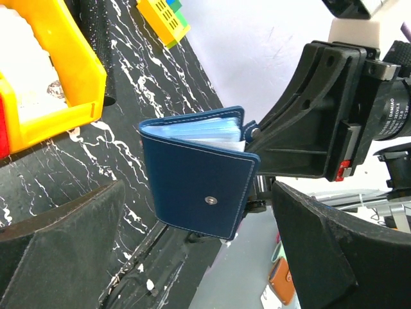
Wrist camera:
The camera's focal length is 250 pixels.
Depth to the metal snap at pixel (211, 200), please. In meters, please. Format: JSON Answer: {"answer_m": 0.190}
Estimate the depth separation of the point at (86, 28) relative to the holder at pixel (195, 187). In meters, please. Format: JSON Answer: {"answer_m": 0.185}
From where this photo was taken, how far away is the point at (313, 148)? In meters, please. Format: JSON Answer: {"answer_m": 0.203}
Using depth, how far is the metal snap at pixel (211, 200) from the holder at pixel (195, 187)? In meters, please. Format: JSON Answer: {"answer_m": 0.017}
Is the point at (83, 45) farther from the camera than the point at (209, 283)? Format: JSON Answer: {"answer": false}
